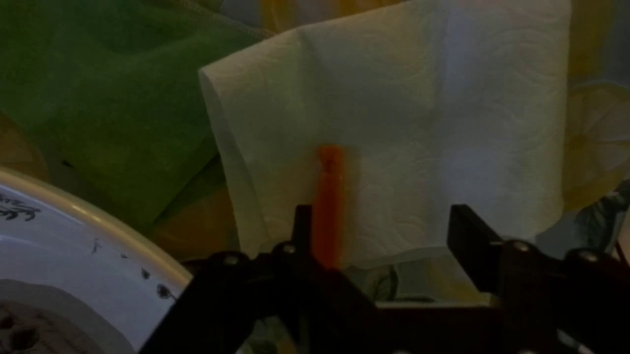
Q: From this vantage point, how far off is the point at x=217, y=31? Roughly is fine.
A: Approx. 18 cm
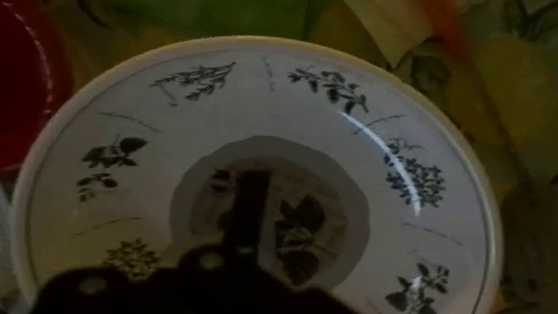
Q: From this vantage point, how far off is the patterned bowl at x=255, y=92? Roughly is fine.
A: Approx. 44 cm
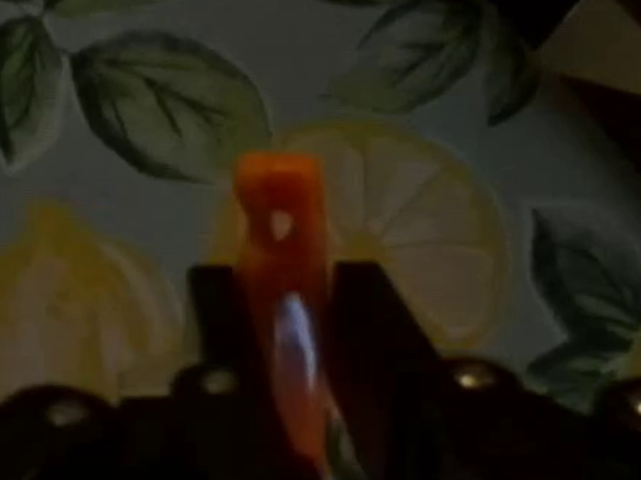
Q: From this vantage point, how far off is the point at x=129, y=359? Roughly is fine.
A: Approx. 27 cm
